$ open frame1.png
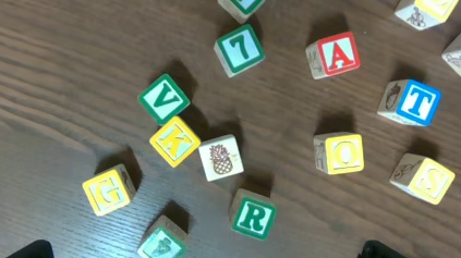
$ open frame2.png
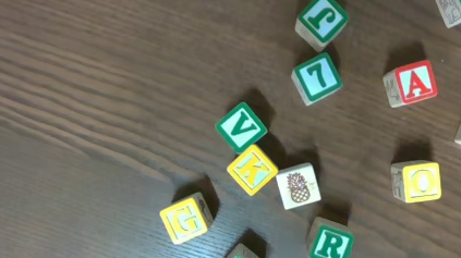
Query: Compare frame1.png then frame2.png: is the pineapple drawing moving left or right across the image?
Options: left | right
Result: right
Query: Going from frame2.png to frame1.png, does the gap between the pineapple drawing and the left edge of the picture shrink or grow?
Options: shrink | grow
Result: shrink
